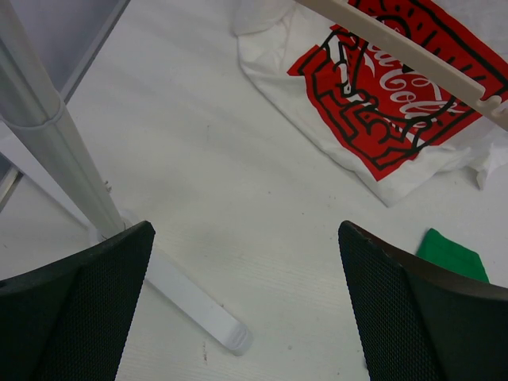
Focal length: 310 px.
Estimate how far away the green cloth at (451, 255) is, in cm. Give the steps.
Real span ≈ 10.6 cm
Opposite edges: (422, 241), (486, 273)
Span in pixels = √((486 - 422)² + (273 - 241)²) = 72 px
Depth = focal length × real span / span in pixels = 310 × 10.6 / 72 = 45.6 cm
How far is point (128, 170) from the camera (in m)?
0.39
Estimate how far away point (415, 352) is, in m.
0.08
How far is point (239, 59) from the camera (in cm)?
47.5
